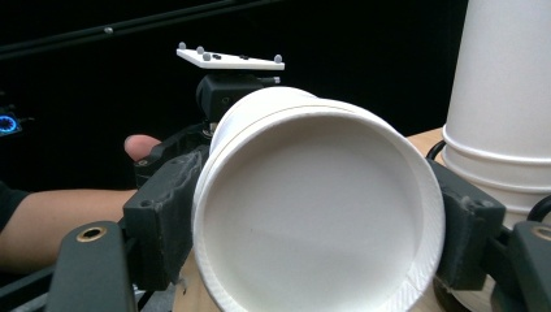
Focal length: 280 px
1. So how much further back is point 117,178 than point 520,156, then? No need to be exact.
92 cm
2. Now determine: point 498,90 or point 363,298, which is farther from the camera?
point 498,90
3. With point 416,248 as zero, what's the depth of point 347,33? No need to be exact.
102 cm
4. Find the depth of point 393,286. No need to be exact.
8 cm
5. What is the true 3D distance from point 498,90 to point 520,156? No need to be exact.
4 cm
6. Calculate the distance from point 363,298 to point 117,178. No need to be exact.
118 cm
